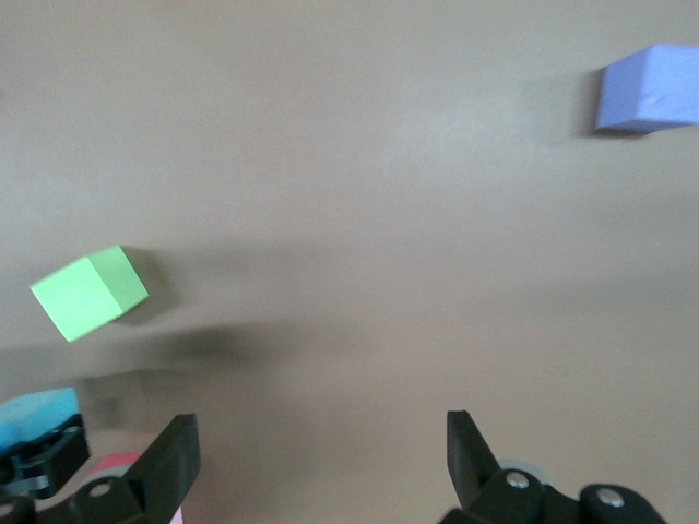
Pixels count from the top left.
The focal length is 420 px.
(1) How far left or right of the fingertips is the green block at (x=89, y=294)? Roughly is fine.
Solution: left by 0.22 m
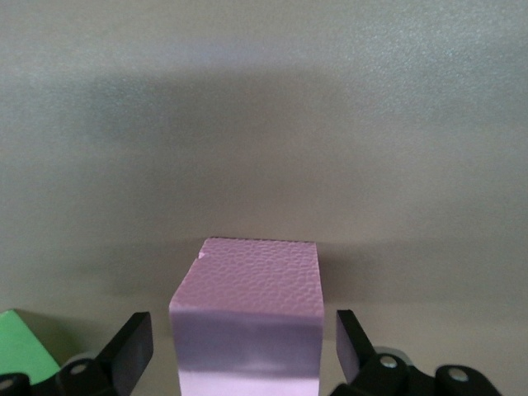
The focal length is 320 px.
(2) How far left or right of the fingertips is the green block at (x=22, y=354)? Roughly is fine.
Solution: left by 0.14 m
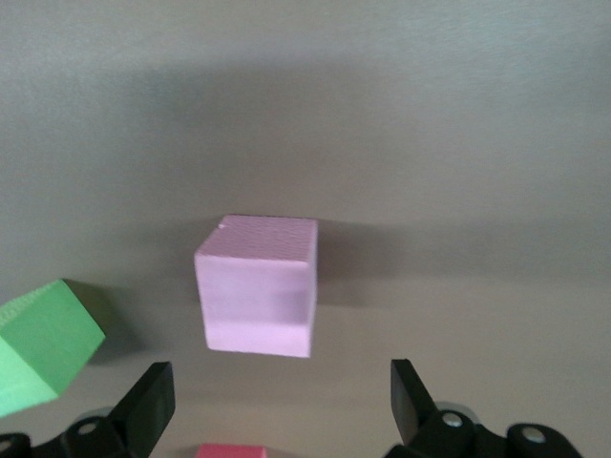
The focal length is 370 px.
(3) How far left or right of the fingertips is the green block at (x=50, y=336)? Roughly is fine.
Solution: left by 0.17 m
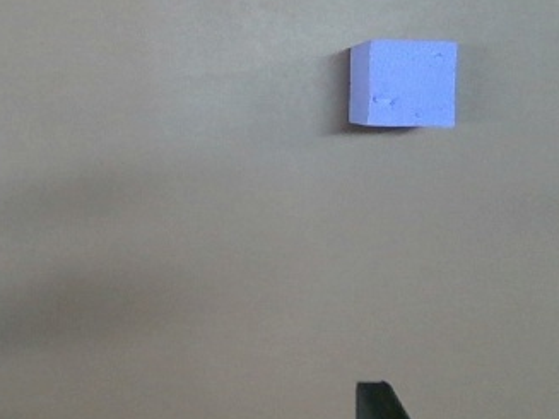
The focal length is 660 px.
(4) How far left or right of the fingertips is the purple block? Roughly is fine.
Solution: right by 0.15 m
